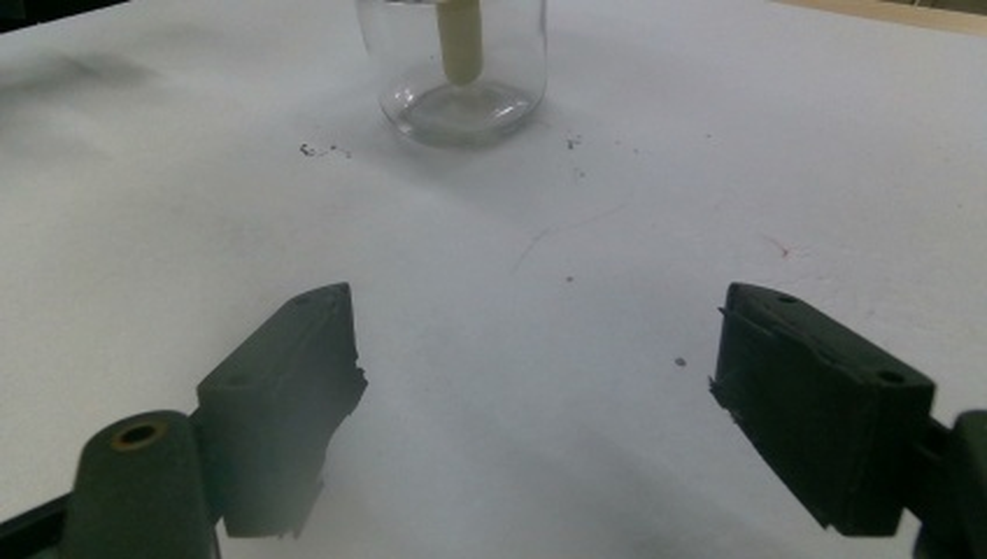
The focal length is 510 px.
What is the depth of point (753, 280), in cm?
17.0
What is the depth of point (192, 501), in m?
0.050
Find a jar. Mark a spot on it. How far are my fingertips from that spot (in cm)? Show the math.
Where the fingertips would meet: pixel (532, 308), depth ≈ 11.2 cm
Jar: pixel (459, 71), depth ≈ 21.8 cm
Ahead = object depth - fingertip depth = 21.8 - 11.2 = 10.6 cm
Right of the fingertips ≈ -2.3 cm
Down from the fingertips ≈ -9.6 cm
Distance = √(ahead² + right² + down²) = √(10.6² + (-2.3)² + (-9.6)²) = 14.5 cm
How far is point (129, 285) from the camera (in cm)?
19.4
